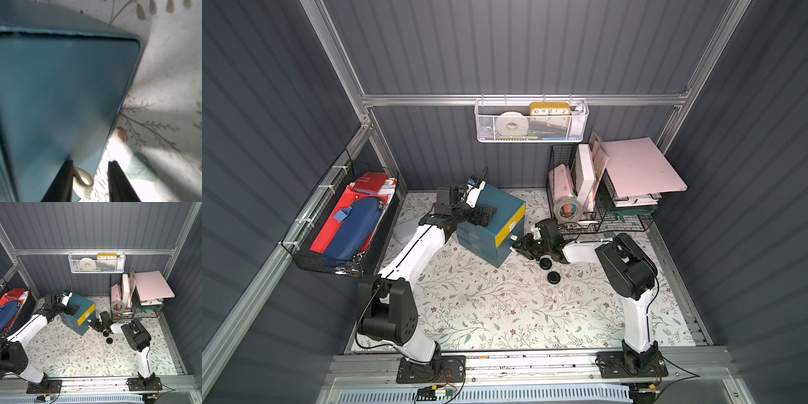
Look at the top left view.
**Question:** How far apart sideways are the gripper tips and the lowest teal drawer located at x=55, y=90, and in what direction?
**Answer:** left 0.6 inches

